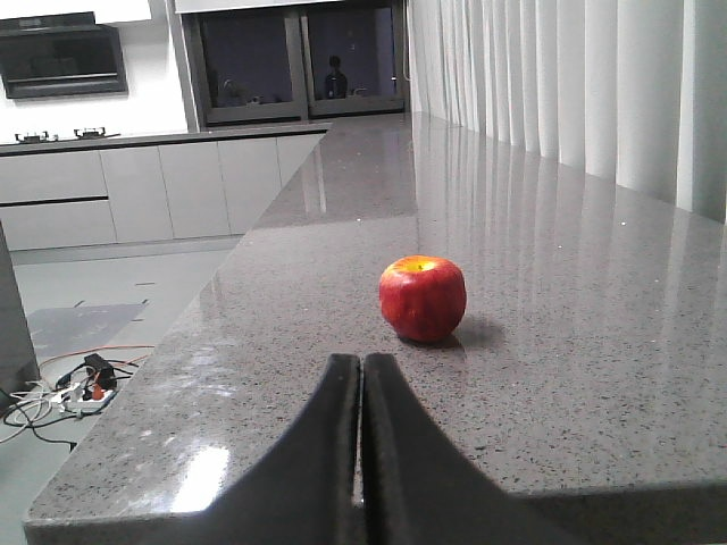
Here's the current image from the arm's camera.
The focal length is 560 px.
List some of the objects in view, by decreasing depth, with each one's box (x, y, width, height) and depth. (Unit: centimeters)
black power adapter: [84, 353, 33, 38]; 225.7 cm
white curtain: [407, 0, 320, 223]; 94.5 cm
red apple: [379, 255, 88, 88]; 43.4 cm

